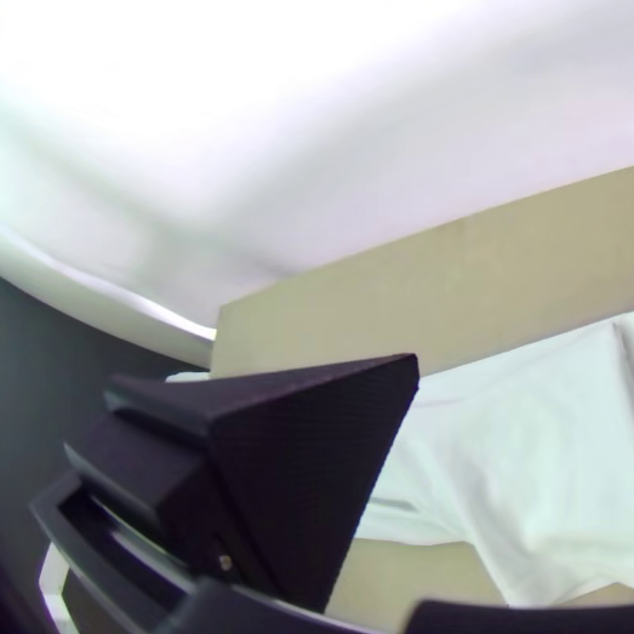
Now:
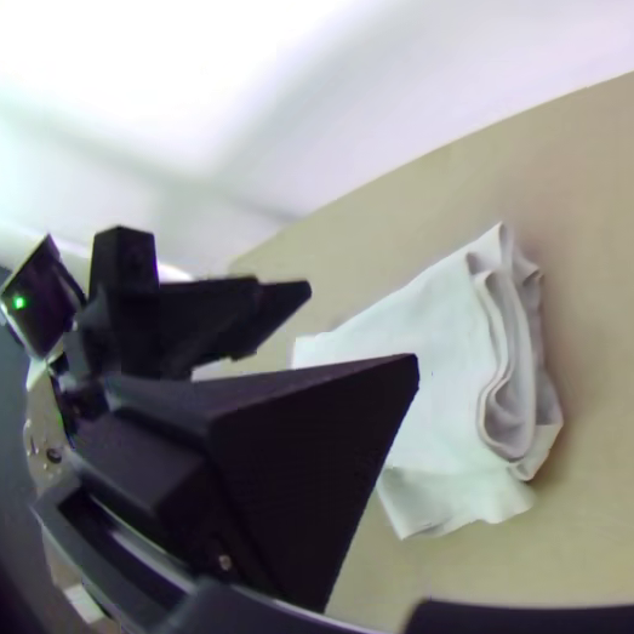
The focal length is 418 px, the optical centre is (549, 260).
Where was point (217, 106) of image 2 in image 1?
[220, 157]
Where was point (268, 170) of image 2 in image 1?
[268, 225]
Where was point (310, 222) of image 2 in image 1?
[312, 284]
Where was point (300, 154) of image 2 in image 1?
[302, 213]
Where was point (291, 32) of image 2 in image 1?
[303, 91]
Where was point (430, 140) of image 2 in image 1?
[438, 208]
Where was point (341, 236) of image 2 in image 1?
[346, 305]
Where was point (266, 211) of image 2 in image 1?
[262, 264]
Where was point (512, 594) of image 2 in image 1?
out of view
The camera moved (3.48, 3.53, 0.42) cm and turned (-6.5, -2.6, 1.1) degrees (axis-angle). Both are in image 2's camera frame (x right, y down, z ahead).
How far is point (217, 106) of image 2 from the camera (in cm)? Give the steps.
Match in image 1: (220, 157)
Lens distortion: too large to triangulate
Estimated depth ≈ 37.9 cm
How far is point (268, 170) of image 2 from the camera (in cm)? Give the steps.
Match in image 1: (268, 225)
Lens distortion: too large to triangulate
Estimated depth ≈ 52.8 cm
